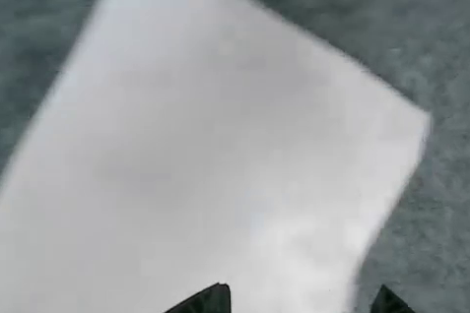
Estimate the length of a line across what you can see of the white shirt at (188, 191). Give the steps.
Physical span ≈ 16.5 cm
Opposite edges: (26, 132), (364, 256)
Span in pixels = sqrt((364 - 26)^2 + (256 - 132)^2) = 360 px
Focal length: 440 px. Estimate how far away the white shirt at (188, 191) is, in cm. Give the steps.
Depth = focal length * physical span / span in pixels = 440 * 16.5 / 360 = 20.2 cm
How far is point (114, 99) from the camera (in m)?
0.19
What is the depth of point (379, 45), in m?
0.22
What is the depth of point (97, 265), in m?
0.19
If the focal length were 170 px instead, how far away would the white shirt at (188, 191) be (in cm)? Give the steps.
Depth = focal length * physical span / span in pixels = 170 * 16.5 / 360 = 7.8 cm
